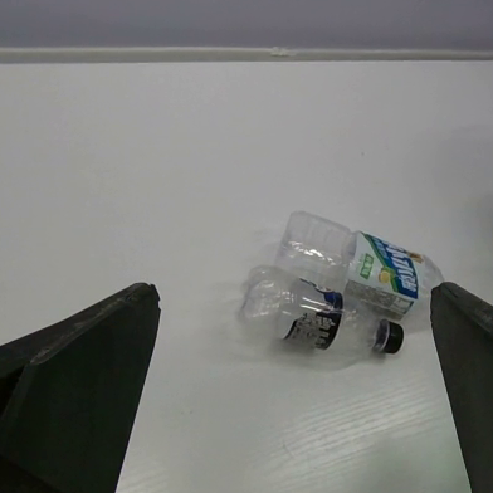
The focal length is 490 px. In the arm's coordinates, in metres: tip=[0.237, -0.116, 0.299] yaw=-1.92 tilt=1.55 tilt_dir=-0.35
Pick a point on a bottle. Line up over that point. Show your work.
Bottle: pixel (356, 264)
Where the gripper would land: (217, 484)
Error right in the image ≈ 0.102 m
Error up in the image ≈ 0.178 m
Image right, in the arm's axes = (cos(yaw), sin(yaw)) = (cos(-1.92), sin(-1.92)) = (-0.342, -0.940)
Image up, in the arm's axes = (-sin(yaw), cos(yaw)) = (0.940, -0.342)
Move = error right × image right + error up × image up = 0.102 × (-0.342, -0.940) + 0.178 × (0.940, -0.342) = (0.132, -0.157) m
Target = tip + move = (0.237, -0.116) + (0.132, -0.157) = (0.369, -0.273) m
Distance to move = √(0.132² + (-0.157)²) = 0.205 m
Lined up before moving (within 0.02 m)? 0.205 ≥ 0.02, so no
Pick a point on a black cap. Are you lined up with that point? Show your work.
Black cap: pixel (390, 333)
Where the gripper would land: (217, 484)
Error right in the image ≈ 0.143 m
Error up in the image ≈ 0.128 m
Image right, in the arm's axes = (cos(yaw), sin(yaw)) = (cos(-1.92), sin(-1.92)) = (-0.342, -0.940)
Image up, in the arm's axes = (-sin(yaw), cos(yaw)) = (0.940, -0.342)
Move = error right × image right + error up × image up = 0.143 × (-0.342, -0.940) + 0.128 × (0.940, -0.342) = (0.071, -0.178) m
Target = tip + move = (0.237, -0.116) + (0.071, -0.178) = (0.308, -0.294) m
Distance to move = √(0.071² + (-0.178)²) = 0.192 m
Lined up (within 0.02 m)? 0.192 ≥ 0.02, so no
